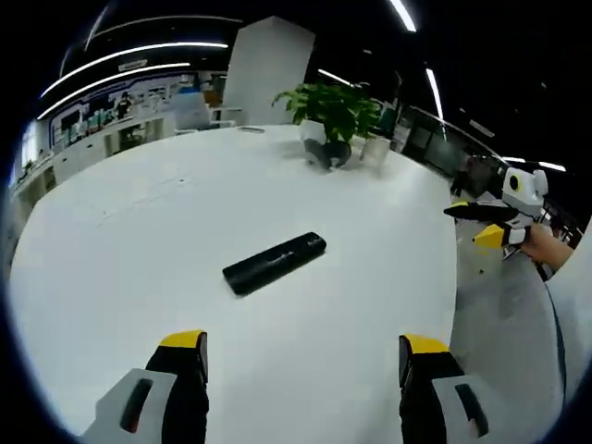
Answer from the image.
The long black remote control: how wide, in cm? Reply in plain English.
Somewhere near 3.8 centimetres.
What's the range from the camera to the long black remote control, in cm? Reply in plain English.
About 22.3 centimetres.
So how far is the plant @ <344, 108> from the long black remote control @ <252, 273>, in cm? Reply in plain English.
That's roughly 56.8 centimetres.
